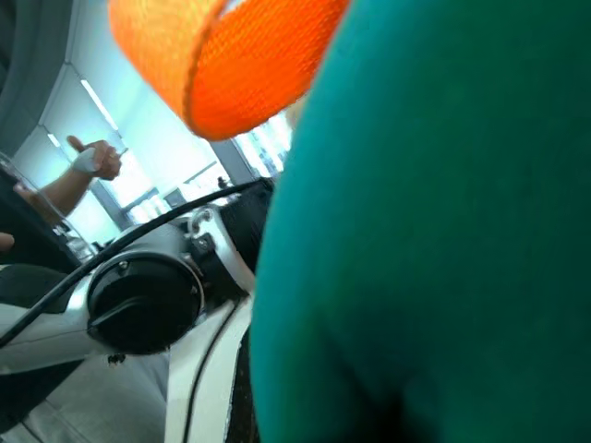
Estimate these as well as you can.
the spot at pixel (223, 275) camera range: 23.6 centimeters
less depth (the spot at pixel (208, 207) vs the spot at pixel (226, 45)): the spot at pixel (226, 45)
range to the spot at pixel (232, 243): 22.4 centimeters
which nearer the spot at pixel (30, 353) vs the spot at pixel (554, 81): the spot at pixel (554, 81)
